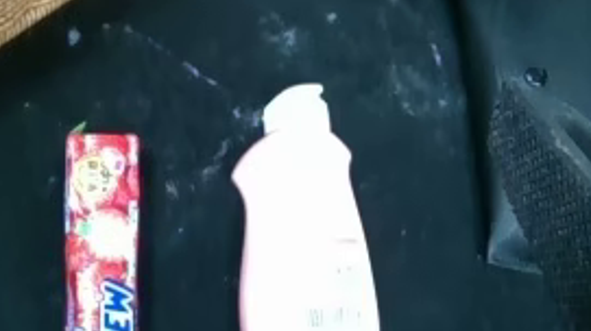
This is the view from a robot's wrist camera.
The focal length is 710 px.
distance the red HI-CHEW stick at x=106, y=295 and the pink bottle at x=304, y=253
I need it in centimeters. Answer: 7.9 centimeters
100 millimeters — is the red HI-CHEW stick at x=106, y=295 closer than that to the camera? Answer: No
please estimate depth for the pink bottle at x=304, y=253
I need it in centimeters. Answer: The depth is 28.4 centimeters.
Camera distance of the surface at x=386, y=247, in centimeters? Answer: 32.7 centimeters, roughly.
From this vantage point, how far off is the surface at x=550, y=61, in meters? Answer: Close to 0.342 meters.
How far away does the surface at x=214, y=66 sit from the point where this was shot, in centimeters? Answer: About 32.5 centimeters from the camera.
